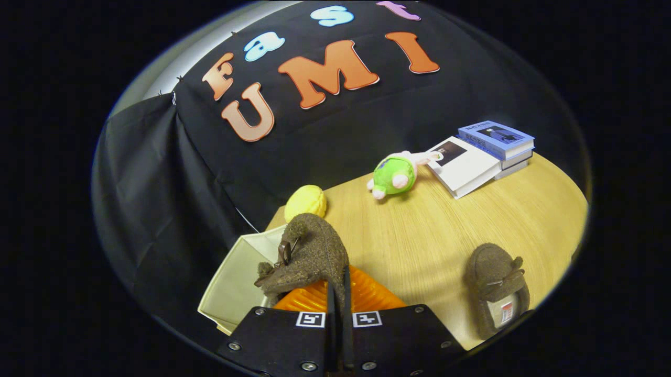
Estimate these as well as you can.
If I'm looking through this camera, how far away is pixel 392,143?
27.0 in or so.
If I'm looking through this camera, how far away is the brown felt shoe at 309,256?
5.2 in or so.
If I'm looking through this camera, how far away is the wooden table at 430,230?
13.0 in or so.
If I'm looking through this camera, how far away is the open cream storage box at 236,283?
11.1 in or so.
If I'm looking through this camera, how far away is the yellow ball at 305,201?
21.1 in or so.
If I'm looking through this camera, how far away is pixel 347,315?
2.8 in or so.
